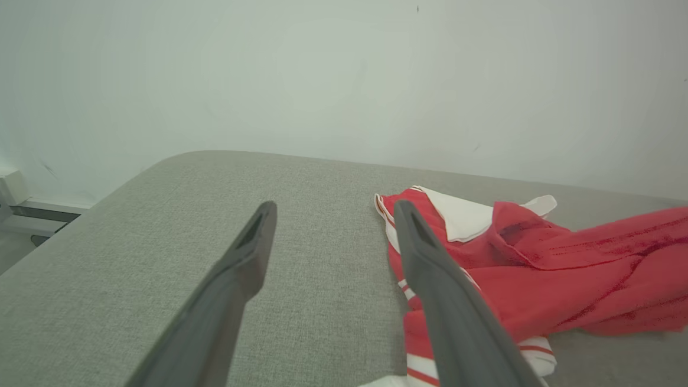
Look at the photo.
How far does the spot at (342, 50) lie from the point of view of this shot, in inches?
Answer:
21.7 inches
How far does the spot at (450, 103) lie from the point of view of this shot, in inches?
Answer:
23.3 inches
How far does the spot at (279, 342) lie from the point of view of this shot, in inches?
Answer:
7.6 inches
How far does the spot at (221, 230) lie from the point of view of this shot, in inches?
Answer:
11.2 inches
